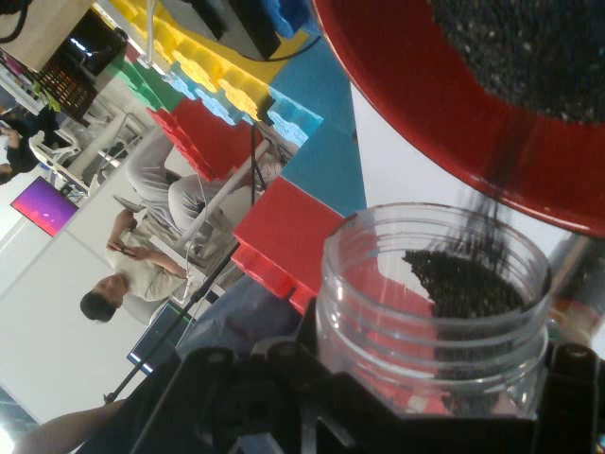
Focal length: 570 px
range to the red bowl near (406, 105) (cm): 23.2
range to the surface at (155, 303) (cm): 301.2
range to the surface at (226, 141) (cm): 233.9
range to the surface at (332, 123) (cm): 111.8
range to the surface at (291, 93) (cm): 116.5
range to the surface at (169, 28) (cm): 128.4
